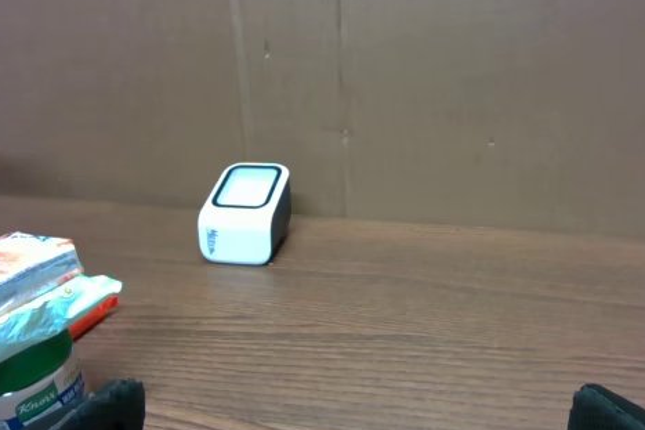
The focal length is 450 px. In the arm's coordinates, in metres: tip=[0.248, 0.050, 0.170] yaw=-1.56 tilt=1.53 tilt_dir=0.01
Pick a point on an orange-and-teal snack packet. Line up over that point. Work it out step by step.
Orange-and-teal snack packet: at (11, 329)
Where the gripper would land: below the picture
Gap right in the picture ~ -0.201 m
Gap up in the picture ~ 0.134 m
Picture right, in the arm's axes = (cos(yaw), sin(yaw)) = (cos(-1.56), sin(-1.56)) = (0.011, -1.000)
Picture up, in the arm's axes = (-sin(yaw), cos(yaw)) = (1.000, 0.011)
Move = gap right * picture right + gap up * picture up = -0.201 * (0.011, -1.000) + 0.134 * (1.000, 0.011) = (0.132, 0.202) m
Goal = tip + move = (0.248, 0.050) + (0.132, 0.202) = (0.380, 0.252) m
Distance to move = sqrt(0.132**2 + 0.202**2) = 0.241 m
Lined up already (within 0.02 m)? 0.241 >= 0.02, so no
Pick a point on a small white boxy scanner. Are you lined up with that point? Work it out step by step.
Small white boxy scanner: at (247, 212)
Where the gripper would land: below the picture
Gap right in the picture ~ -0.131 m
Gap up in the picture ~ 0.404 m
Picture right, in the arm's axes = (cos(yaw), sin(yaw)) = (cos(-1.56), sin(-1.56)) = (0.011, -1.000)
Picture up, in the arm's axes = (-sin(yaw), cos(yaw)) = (1.000, 0.011)
Move = gap right * picture right + gap up * picture up = -0.131 * (0.011, -1.000) + 0.404 * (1.000, 0.011) = (0.403, 0.135) m
Goal = tip + move = (0.248, 0.050) + (0.403, 0.135) = (0.651, 0.185) m
Distance to move = sqrt(0.403**2 + 0.135**2) = 0.425 m
Lined up (within 0.02 m)? 0.425 >= 0.02, so no
